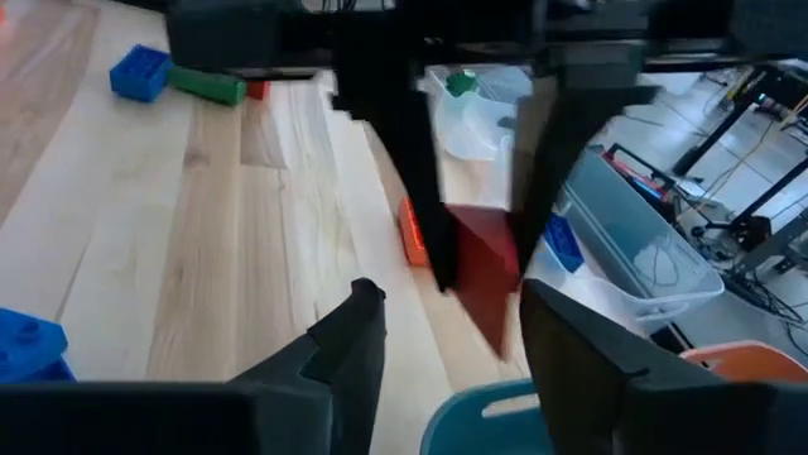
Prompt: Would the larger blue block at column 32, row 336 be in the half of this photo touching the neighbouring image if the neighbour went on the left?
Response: yes

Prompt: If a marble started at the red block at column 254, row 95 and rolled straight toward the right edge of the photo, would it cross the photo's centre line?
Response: yes

